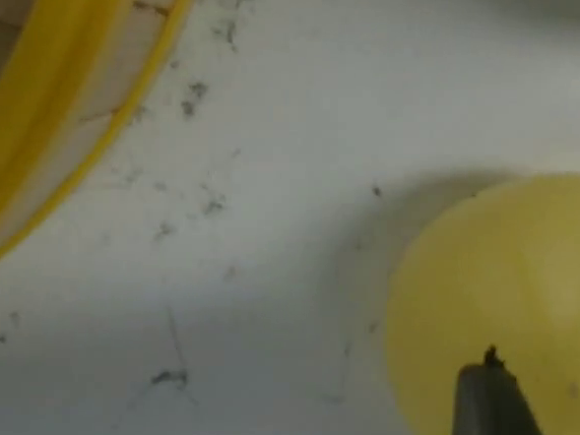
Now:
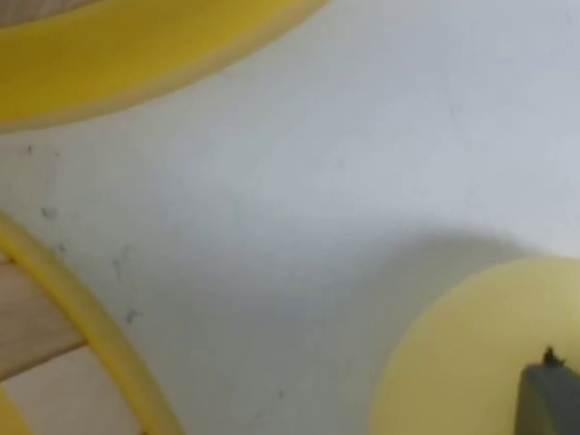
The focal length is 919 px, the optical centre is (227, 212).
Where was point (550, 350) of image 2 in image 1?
moved
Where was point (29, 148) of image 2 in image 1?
out of view
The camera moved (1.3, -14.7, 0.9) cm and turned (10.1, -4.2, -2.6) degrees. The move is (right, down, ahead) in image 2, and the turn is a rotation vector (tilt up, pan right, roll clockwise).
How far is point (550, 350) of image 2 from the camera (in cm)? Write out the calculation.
Match in image 1: it moved, so can't triangulate
Depth ≈ 12.5 cm
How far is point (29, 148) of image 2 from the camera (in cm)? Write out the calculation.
Match in image 1: out of view, so can't triangulate
Depth ≈ 16.3 cm
